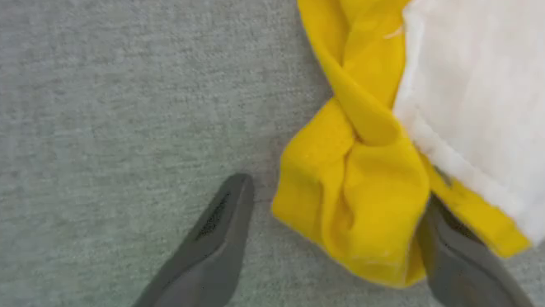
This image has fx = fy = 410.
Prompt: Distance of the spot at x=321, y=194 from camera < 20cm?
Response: Yes.

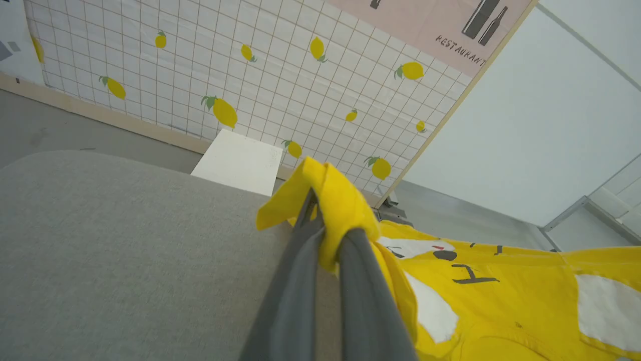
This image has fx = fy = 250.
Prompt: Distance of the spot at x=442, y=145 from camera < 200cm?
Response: Yes.

